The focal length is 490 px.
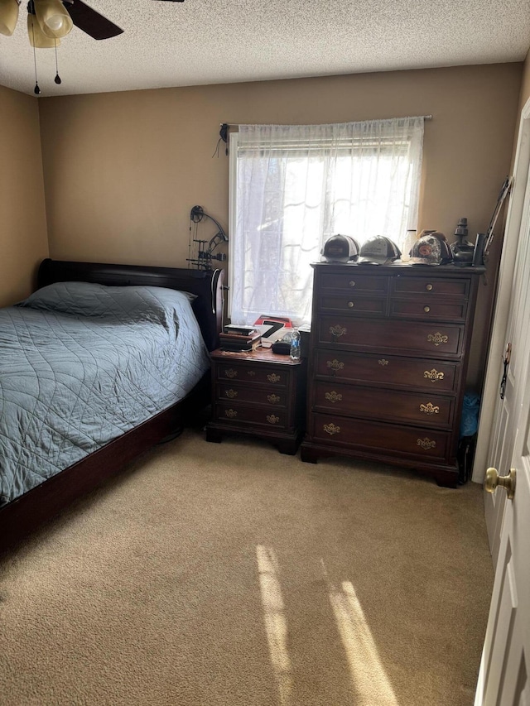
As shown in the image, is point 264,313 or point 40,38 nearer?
point 40,38

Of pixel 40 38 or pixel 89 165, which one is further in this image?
pixel 89 165

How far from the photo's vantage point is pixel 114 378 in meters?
2.57

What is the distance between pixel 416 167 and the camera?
3.03 meters

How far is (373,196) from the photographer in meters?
3.17

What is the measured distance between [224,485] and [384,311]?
1.33m

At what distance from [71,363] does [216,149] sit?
199cm

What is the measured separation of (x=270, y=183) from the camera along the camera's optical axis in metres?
3.39

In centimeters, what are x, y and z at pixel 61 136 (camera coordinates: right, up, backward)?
(-165, 176, -394)

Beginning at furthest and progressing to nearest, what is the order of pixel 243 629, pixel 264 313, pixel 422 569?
pixel 264 313
pixel 422 569
pixel 243 629

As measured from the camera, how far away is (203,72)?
3.18 metres

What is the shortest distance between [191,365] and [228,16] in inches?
78.8

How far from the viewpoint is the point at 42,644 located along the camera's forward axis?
66.0 inches

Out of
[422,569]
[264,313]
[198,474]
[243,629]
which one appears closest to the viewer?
[243,629]

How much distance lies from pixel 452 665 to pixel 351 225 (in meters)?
2.50

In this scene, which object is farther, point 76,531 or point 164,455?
point 164,455

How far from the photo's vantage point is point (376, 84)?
10.2 ft

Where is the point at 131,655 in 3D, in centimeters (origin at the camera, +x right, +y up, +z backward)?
(-45, -102, -164)

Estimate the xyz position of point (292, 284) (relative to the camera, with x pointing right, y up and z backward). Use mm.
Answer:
(197, 489, -3465)

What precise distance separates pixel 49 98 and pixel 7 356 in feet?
8.52

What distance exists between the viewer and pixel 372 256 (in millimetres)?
2805

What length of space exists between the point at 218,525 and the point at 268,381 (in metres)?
1.03

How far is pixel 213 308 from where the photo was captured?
3.59 metres
